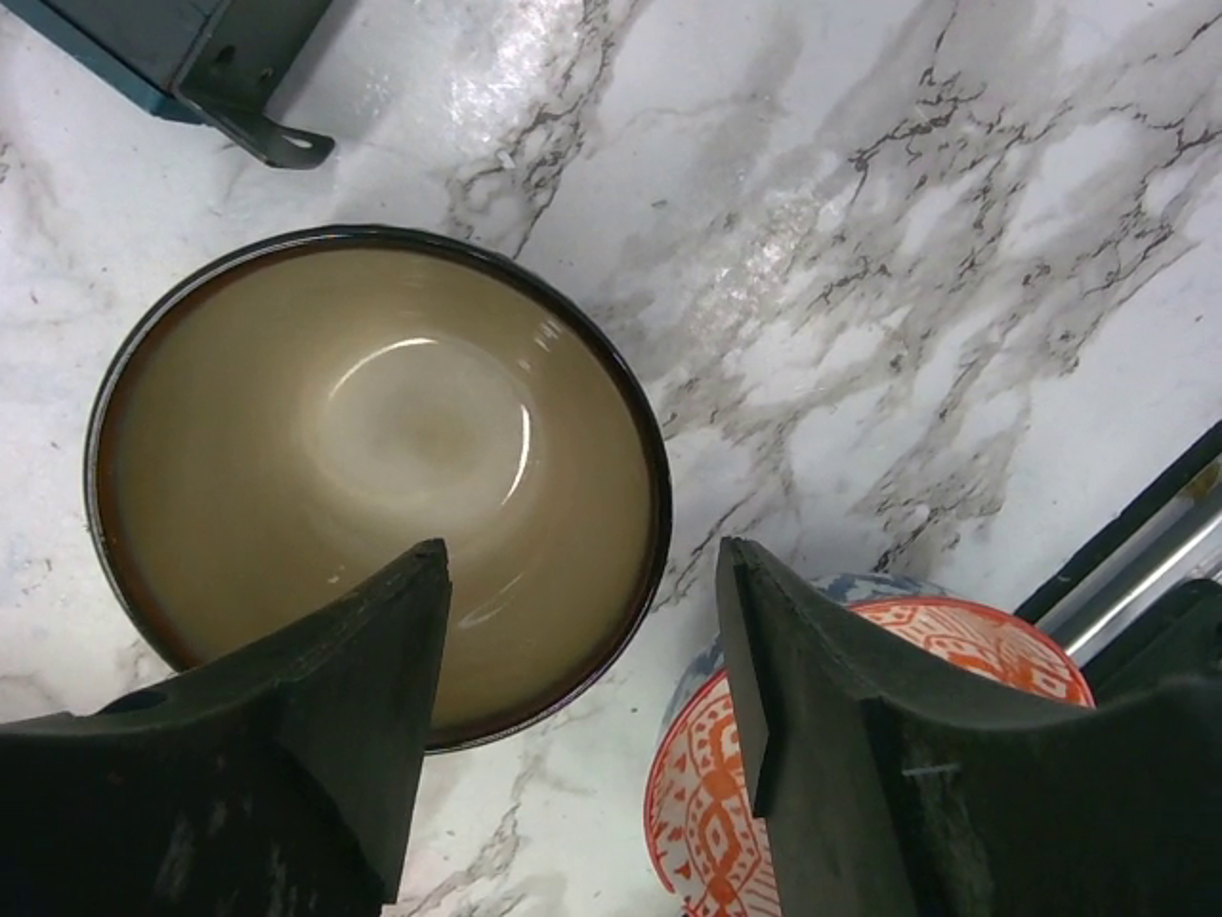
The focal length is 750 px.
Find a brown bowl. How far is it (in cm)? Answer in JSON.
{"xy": [346, 396], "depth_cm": 18.3}
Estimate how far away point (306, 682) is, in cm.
8.2
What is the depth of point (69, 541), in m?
0.204
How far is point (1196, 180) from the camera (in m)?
0.199
